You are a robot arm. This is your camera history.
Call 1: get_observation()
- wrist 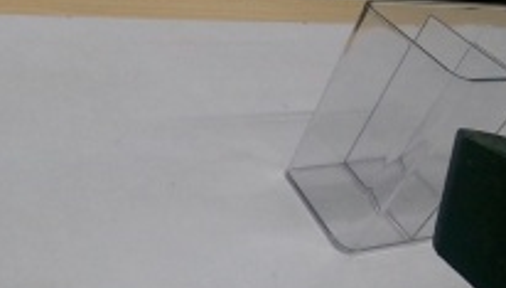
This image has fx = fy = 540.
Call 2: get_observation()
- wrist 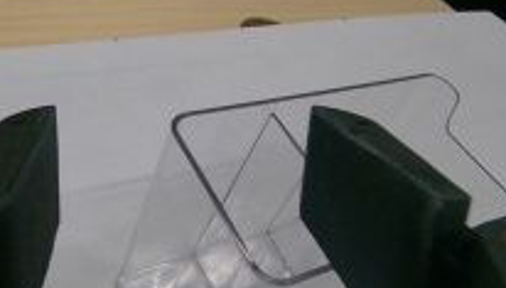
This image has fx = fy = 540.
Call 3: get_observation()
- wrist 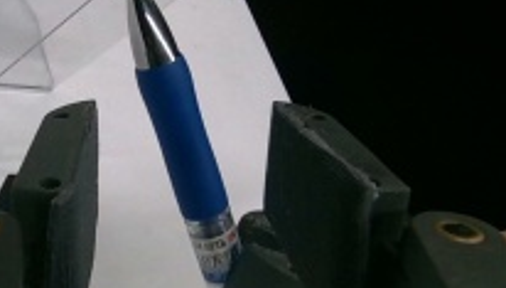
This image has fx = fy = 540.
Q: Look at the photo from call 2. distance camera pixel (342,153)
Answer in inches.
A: ~4.0 inches
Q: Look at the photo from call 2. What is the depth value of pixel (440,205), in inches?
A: ~3.2 inches
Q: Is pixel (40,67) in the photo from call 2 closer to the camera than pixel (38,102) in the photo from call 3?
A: No
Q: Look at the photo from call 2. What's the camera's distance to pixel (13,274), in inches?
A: ~2.8 inches
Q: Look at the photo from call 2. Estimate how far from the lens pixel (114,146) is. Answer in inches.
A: ~11.1 inches
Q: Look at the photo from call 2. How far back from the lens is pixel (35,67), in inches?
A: ~11.8 inches
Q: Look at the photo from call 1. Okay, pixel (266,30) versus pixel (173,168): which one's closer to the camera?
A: Pixel (173,168)
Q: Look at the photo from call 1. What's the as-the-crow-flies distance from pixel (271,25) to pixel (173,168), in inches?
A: ~8.1 inches
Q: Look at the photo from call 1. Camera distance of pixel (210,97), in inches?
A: ~13.3 inches
